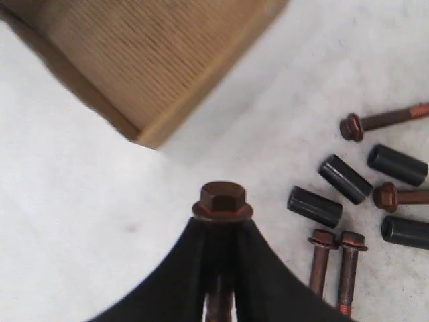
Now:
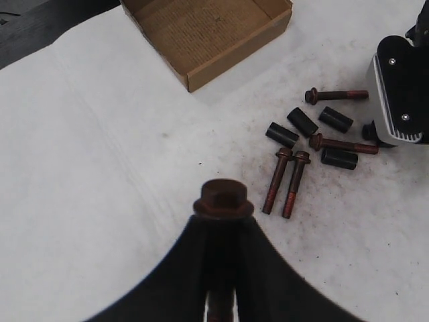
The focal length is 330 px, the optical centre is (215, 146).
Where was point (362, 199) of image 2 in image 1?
out of view
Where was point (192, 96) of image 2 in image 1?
[159, 155]
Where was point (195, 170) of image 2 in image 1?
hidden
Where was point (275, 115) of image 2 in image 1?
[297, 166]
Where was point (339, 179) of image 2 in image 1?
[414, 264]
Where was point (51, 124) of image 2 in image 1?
out of view
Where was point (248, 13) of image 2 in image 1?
out of view
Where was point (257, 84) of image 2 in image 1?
[259, 116]
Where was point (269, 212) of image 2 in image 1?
out of view
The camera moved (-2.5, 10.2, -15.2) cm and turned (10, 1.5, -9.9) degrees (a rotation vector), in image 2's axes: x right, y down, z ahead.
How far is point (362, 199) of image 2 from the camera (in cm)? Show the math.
Same point in image 1: out of view, so can't triangulate
Estimated depth ≈ 35.5 cm
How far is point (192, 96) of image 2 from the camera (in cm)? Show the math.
Same point in image 1: (159, 155)
Lens distortion: small
Corrected for the turn = (159, 155) rotated by (-10, -1.5, 9.9) degrees = (143, 203)
Disparity in y = 203 − 96 = 107 px
Pixels from centre = 203 − 146 = 57 px
Depth = (focal length × move down − pixels from centre × move ahead) ÷ disparity = (330 × 10.2 − 57 × (-15.2)) ÷ 107 = (3366 − (-866.4)) ÷ 107 = 4232.4 ÷ 107 = 39.6 cm
